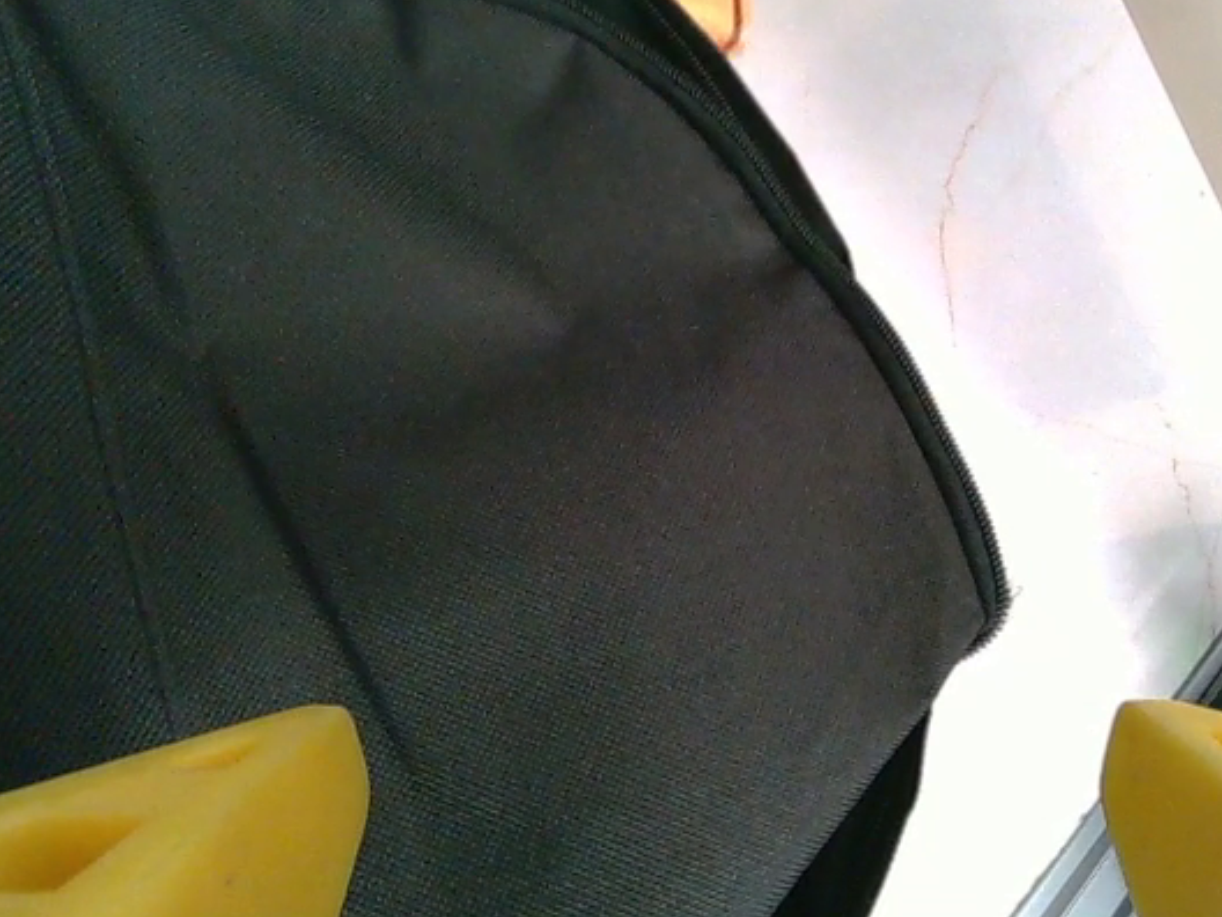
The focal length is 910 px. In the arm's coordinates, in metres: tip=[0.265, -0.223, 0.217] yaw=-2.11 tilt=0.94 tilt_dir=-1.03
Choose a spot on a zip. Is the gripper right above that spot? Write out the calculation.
Zip: pixel (704, 98)
Where the gripper would land: (353, 726)
Error right in the picture ≈ 0.047 m
Error up in the picture ≈ 0.154 m
Picture right, in the arm's axes = (cos(yaw), sin(yaw)) = (cos(-2.11), sin(-2.11)) = (-0.513, -0.858)
Picture up, in the arm's axes = (-sin(yaw), cos(yaw)) = (0.858, -0.513)
Move = error right · picture right + error up · picture up = 0.047 · (-0.513, -0.858) + 0.154 · (0.858, -0.513) = (0.108, -0.119) m
Goal = tip + move = (0.265, -0.223) + (0.108, -0.119) = (0.373, -0.342) m
Length of the move = √(0.108² + (-0.119)²) = 0.161 m
Lined up (within 0.02 m)? 0.161 ≥ 0.02, so no
